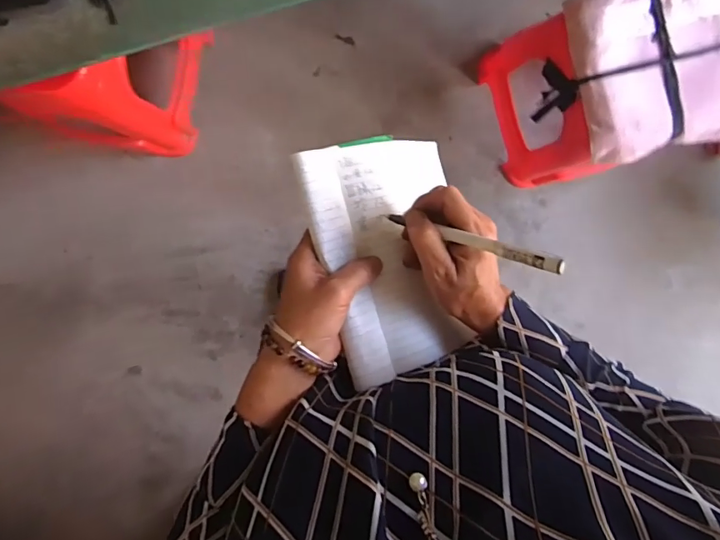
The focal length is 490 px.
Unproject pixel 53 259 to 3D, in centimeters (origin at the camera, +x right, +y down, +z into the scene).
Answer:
(-96.8, -3.4, 159.3)

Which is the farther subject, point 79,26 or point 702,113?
point 702,113

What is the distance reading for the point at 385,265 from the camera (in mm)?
414

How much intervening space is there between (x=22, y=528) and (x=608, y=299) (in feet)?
6.512

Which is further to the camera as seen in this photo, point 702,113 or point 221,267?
point 221,267

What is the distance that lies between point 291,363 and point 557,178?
1.204 m

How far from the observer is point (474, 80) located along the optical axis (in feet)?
4.550

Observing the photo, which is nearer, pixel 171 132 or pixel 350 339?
pixel 350 339

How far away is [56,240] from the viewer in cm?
156.8

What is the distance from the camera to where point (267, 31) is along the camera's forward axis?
50.57 inches

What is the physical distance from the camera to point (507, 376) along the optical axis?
33.0 centimetres

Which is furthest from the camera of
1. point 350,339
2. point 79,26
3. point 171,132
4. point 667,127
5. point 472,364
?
point 171,132

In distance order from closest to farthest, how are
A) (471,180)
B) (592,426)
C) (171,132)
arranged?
1. (592,426)
2. (171,132)
3. (471,180)

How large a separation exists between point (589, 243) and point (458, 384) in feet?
3.978

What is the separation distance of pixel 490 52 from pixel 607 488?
1285 millimetres

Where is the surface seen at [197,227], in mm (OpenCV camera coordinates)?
(-494, -130, 1514)

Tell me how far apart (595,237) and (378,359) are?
1187mm

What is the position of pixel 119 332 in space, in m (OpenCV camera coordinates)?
(-0.790, 0.206, 1.653)

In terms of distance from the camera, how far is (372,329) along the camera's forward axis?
1.324ft

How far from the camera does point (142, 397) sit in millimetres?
1655

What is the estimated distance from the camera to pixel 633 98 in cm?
88.8

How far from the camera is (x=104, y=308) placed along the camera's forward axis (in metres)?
1.639

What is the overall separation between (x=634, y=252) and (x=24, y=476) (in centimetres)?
211.5
